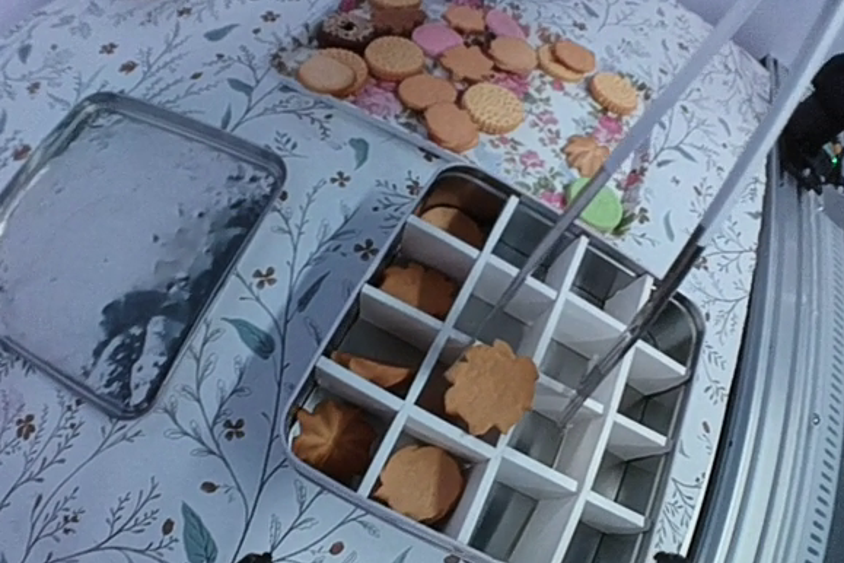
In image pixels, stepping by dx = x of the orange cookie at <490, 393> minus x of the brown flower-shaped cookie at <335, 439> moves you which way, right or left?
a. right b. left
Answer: a
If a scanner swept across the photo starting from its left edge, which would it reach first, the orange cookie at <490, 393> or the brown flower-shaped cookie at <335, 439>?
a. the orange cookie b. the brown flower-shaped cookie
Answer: b
